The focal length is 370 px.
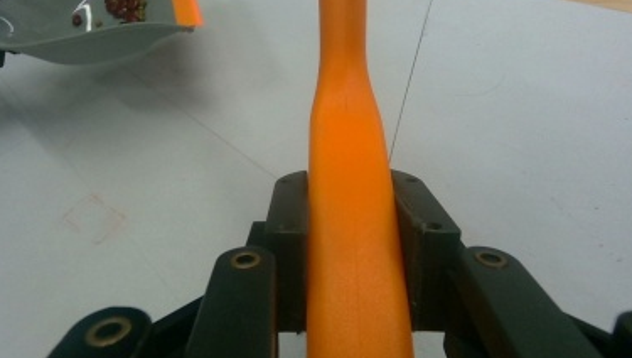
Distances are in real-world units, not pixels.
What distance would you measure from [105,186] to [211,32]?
0.654 feet

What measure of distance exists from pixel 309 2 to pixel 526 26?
0.21 metres

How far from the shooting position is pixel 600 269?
17.9 centimetres

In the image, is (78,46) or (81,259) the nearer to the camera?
(81,259)

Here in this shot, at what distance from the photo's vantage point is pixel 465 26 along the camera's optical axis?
0.32 m

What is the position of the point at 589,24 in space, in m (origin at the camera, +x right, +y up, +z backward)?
(0.224, 0.127, -0.301)

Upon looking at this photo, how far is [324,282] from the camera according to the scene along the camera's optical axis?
0.08 meters

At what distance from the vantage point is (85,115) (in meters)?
0.32

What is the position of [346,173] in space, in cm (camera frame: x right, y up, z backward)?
(0.8, 0.1, -9.4)

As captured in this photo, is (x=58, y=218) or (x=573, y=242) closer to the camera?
(x=573, y=242)

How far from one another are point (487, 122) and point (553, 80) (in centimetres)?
6.7

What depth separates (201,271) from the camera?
0.21 metres

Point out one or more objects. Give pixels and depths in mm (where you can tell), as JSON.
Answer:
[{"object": "dustpan", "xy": [64, 29]}, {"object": "handle", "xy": [353, 188], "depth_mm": 91}]

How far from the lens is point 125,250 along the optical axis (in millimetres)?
223

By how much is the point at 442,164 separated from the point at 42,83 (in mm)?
382

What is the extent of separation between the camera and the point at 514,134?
239 mm

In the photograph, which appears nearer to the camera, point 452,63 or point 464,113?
point 464,113

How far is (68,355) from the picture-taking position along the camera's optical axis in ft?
0.17
